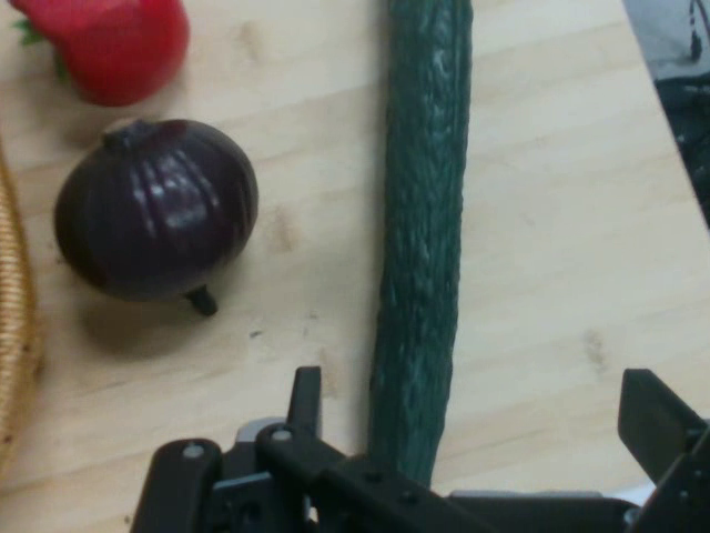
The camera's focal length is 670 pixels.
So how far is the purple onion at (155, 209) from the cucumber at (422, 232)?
108 mm
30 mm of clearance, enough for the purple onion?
No
